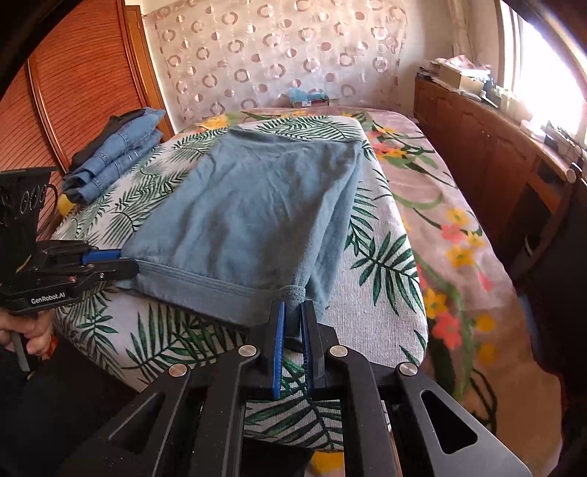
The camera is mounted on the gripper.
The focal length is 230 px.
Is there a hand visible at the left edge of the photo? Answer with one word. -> Yes
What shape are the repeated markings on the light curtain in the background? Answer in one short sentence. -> They are round, like circles.
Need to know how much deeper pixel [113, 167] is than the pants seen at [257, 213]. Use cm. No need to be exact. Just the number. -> 14
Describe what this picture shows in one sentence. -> A grey-blue piece of clothing lies on a leaf-patterned ironing board in a room with floral bedding and wooden furniture, with black gripper jaws in the foreground and another gripper device at the left.
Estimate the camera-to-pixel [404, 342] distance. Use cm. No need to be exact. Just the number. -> 13
